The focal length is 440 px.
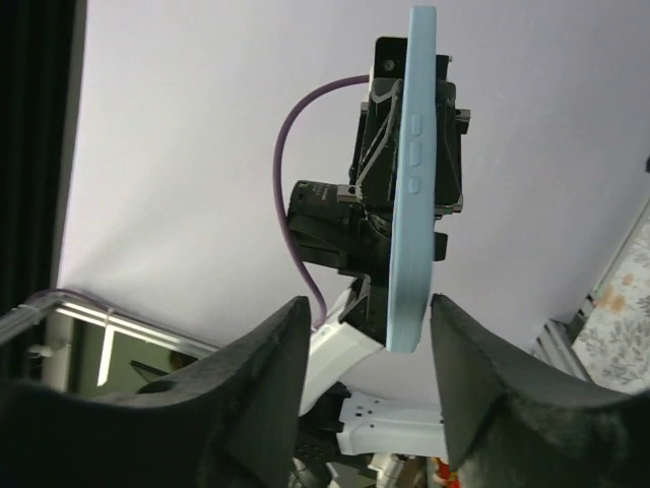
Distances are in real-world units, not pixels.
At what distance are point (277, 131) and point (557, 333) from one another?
59.4 centimetres

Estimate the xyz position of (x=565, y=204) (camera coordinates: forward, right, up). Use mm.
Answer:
(697, 404, 66)

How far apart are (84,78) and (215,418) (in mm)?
868

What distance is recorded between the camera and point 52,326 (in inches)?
112.79

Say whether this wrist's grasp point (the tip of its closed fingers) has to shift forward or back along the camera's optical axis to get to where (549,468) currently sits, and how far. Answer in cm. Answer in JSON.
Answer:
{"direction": "back", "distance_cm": 9.5}

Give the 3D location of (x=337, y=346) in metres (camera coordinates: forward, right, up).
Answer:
(0.442, 0.014, -0.103)

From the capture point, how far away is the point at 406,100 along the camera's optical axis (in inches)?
6.32

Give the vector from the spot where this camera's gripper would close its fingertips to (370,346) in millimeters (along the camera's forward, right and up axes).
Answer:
(279, 30, -80)

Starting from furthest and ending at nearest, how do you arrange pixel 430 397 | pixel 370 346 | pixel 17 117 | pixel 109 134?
pixel 17 117 > pixel 430 397 > pixel 109 134 > pixel 370 346

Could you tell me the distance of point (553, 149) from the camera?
67.2 cm

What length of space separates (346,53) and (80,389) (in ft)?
10.61

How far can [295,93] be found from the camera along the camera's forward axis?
2.370 ft

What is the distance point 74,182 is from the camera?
0.85 meters

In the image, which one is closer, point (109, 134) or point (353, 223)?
point (353, 223)

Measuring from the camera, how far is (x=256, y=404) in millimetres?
83

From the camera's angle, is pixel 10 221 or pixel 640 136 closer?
pixel 640 136

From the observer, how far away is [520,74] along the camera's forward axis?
2.117ft

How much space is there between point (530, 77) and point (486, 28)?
99 millimetres

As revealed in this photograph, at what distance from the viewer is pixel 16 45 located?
6.693ft

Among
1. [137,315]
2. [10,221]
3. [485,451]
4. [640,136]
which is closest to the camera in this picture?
[485,451]

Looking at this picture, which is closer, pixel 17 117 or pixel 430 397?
pixel 430 397

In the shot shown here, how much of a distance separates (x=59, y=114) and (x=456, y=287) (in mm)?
2351

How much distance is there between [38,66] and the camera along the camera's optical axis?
2168mm

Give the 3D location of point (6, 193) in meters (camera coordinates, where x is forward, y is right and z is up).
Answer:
(2.246, -1.502, 0.238)

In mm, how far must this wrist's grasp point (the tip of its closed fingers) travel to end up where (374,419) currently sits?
428

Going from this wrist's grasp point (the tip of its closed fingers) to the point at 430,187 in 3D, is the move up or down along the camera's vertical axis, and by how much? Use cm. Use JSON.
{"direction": "up", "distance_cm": 3.8}

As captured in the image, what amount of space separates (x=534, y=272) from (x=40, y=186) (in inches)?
97.83
